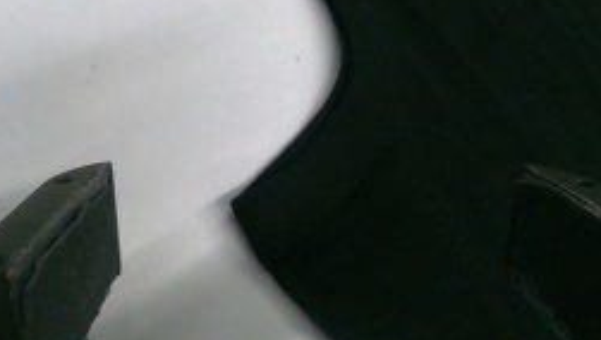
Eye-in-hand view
1. Pick the farther one: pixel 25,87 or pixel 556,190.
Pixel 25,87.
2. How far is pixel 130,92 from where the picture was taken?
13.9 centimeters.
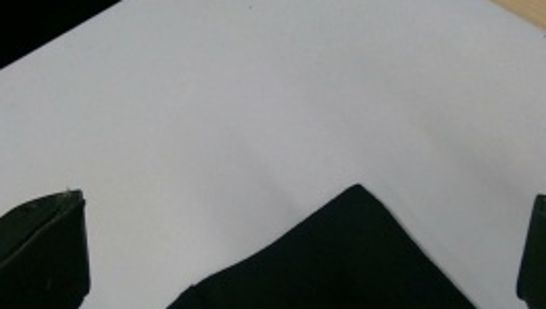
3. Pick the farther one: pixel 302,13 or pixel 368,202.
Pixel 302,13.
4. How far is pixel 135,13 from where the picture was taken?
29.4 centimeters.
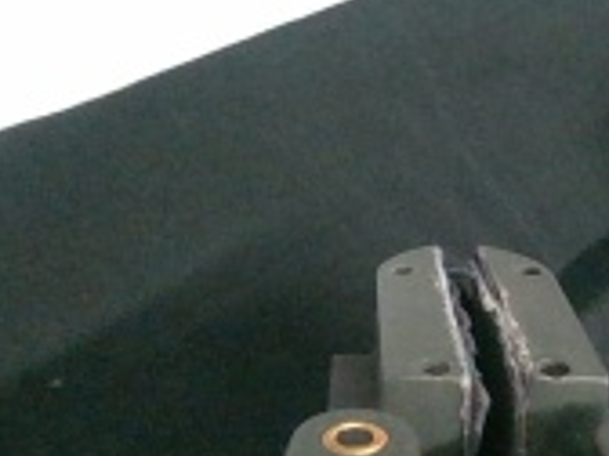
5. Pick the farther one: pixel 230,320 or pixel 70,1.
Pixel 70,1.
6. How far is pixel 125,70 from where the picture was taken?
16.0 centimeters.
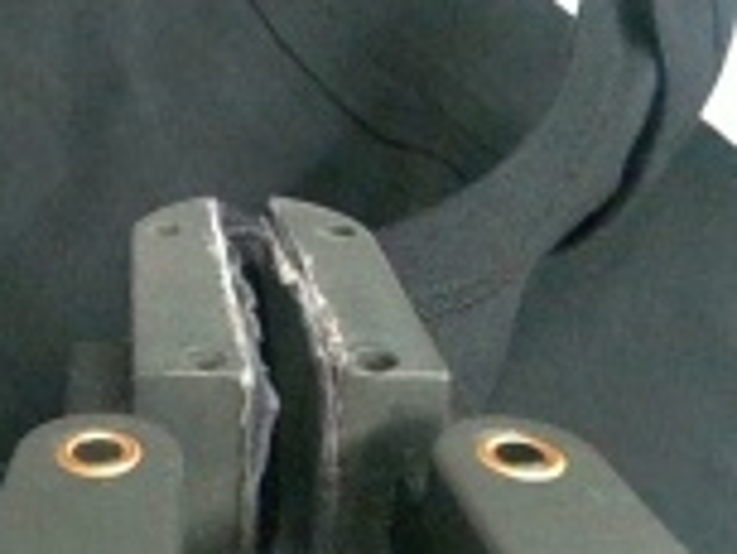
7. Pick the farther one: pixel 146,358 or pixel 667,281.
Pixel 667,281.
8. How far is pixel 435,411 from where the picture was taken?
8.7 centimeters.
